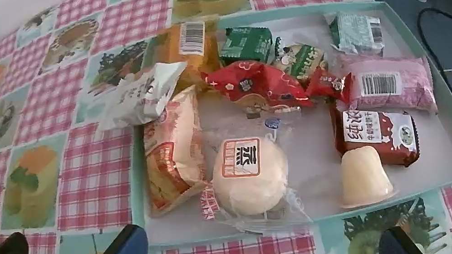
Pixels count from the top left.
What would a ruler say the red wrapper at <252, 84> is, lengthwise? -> Estimated 7.9 centimetres.
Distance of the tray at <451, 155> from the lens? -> Close to 22.0 centimetres.
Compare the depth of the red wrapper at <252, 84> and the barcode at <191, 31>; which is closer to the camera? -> It looks like the red wrapper is nearer.
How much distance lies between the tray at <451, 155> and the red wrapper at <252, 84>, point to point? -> Somewhere around 19.5 centimetres.
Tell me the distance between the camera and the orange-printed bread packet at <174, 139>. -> The orange-printed bread packet at <174, 139> sits about 20.2 centimetres away.
